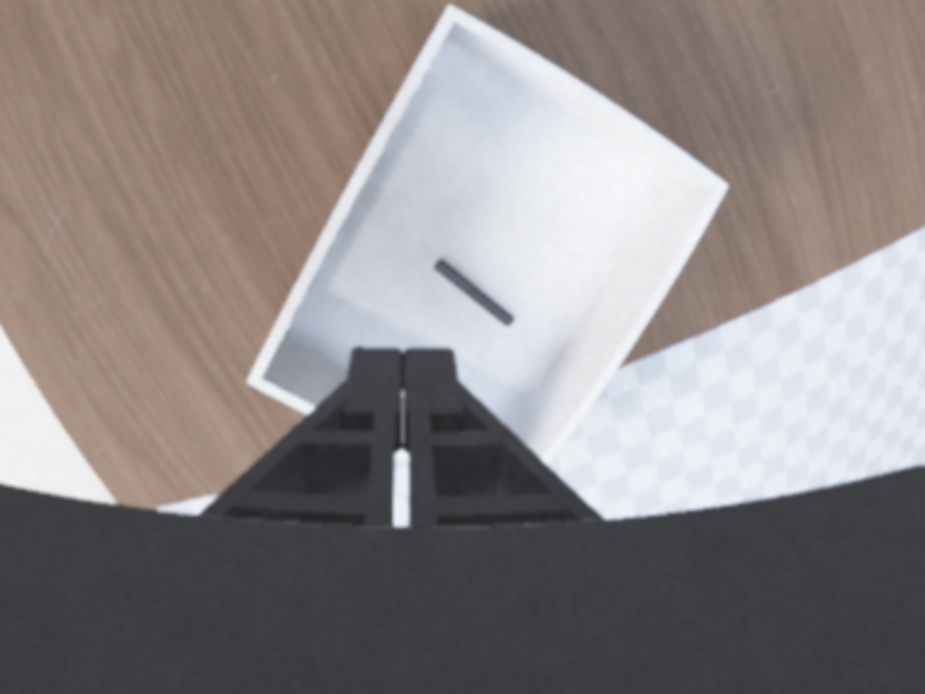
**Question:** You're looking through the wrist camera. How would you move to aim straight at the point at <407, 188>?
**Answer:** 0.0 inches right, then 0.4 inches up

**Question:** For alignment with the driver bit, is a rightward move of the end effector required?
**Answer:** Yep

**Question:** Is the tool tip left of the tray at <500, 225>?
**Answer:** Yep

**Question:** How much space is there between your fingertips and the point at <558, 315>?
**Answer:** 3.9 inches

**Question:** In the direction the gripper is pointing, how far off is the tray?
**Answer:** 3.3 inches

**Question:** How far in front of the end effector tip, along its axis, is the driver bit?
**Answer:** 3.0 inches

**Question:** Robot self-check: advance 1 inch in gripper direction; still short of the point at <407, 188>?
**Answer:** Yep

